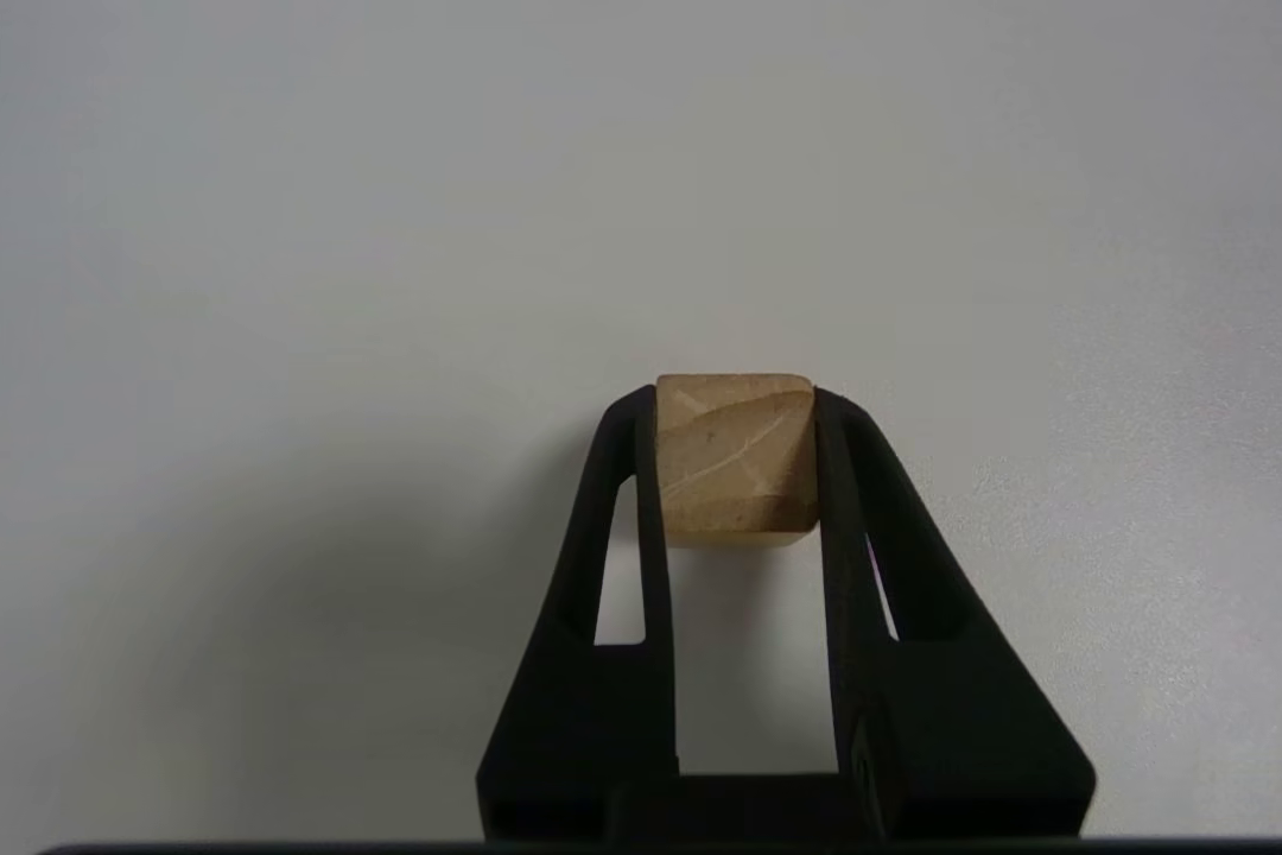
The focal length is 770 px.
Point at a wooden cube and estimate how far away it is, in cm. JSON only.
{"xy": [736, 457], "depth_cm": 11.7}
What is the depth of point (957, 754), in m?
0.069
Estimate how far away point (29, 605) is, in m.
0.161
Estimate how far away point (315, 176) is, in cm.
17.9
